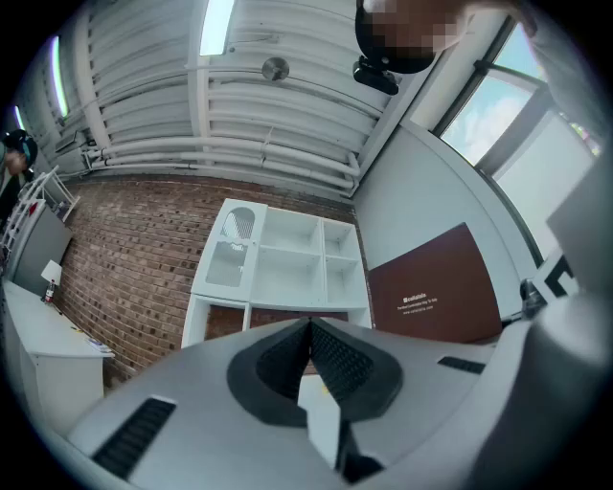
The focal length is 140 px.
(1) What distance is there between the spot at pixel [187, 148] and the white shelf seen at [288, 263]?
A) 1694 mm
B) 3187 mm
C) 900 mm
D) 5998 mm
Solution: A
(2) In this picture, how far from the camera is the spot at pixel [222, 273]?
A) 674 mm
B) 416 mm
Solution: A
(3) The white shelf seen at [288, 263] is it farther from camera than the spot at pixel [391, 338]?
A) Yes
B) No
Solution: A
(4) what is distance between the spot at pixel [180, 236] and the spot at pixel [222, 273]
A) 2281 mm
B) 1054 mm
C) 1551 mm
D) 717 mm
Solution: D
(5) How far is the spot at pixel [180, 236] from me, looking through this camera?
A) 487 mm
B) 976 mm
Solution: B
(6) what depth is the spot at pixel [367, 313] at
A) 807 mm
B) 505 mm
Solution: A
